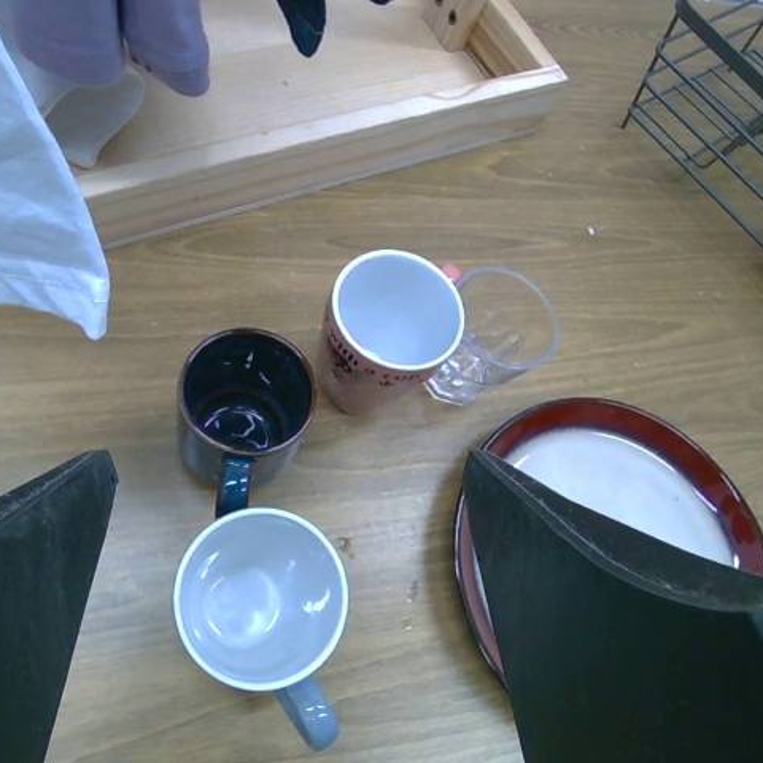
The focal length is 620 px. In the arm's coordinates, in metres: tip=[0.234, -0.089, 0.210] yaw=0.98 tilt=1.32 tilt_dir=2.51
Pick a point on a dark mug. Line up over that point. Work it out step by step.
Dark mug: at (247, 398)
Spot straight below the gripper: (233, 581)
Gap right in the image ≈ 0.001 m
Gap up in the image ≈ 0.097 m
Image right, in the arm's axes = (cos(yaw), sin(yaw)) = (cos(0.98), sin(0.98)) = (0.557, 0.830)
Image up, in the arm's axes = (-sin(yaw), cos(yaw)) = (-0.830, 0.557)
Move = gap right · image right + gap up · image up = 0.001 · (0.557, 0.830) + 0.097 · (-0.830, 0.557) = (-0.080, 0.055) m
New position = tip + move = (0.234, -0.089) + (-0.080, 0.055) = (0.154, -0.034) m
Distance to move = √((-0.080)² + 0.055²) = 0.097 m
Already lined up (within 0.02 m)? 0.097 ≥ 0.02, so no
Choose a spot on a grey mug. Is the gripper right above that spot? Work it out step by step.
Grey mug: at (261, 596)
Spot straight below the gripper: (233, 581)
Gap right in the image ≈ 0.014 m
Gap up in the image ≈ -0.007 m
Image right, in the arm's axes = (cos(yaw), sin(yaw)) = (cos(0.98), sin(0.98)) = (0.557, 0.830)
Image up, in the arm's axes = (-sin(yaw), cos(yaw)) = (-0.830, 0.557)
Move = gap right · image right + gap up · image up = 0.014 · (0.557, 0.830) + (-0.007) · (-0.830, 0.557) = (0.014, 0.008) m
New position = tip + move = (0.234, -0.089) + (0.014, 0.008) = (0.248, -0.081) m
Distance to move = √(0.014² + 0.008²) = 0.016 m
Lined up (within 0.02 m)? 0.016 < 0.02, so yes
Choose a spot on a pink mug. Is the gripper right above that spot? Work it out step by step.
Pink mug: at (393, 326)
Spot straight below the gripper: (233, 581)
Gap right in the image ≈ 0.082 m
Gap up in the image ≈ 0.140 m
Image right, in the arm's axes = (cos(yaw), sin(yaw)) = (cos(0.98), sin(0.98)) = (0.557, 0.830)
Image up, in the arm's axes = (-sin(yaw), cos(yaw)) = (-0.830, 0.557)
Move = gap right · image right + gap up · image up = 0.082 · (0.557, 0.830) + 0.140 · (-0.830, 0.557) = (-0.071, 0.146) m
New position = tip + move = (0.234, -0.089) + (-0.071, 0.146) = (0.163, 0.057) m
Distance to move = √((-0.071)² + 0.146²) = 0.162 m
Lined up (within 0.02 m)? 0.162 ≥ 0.02, so no
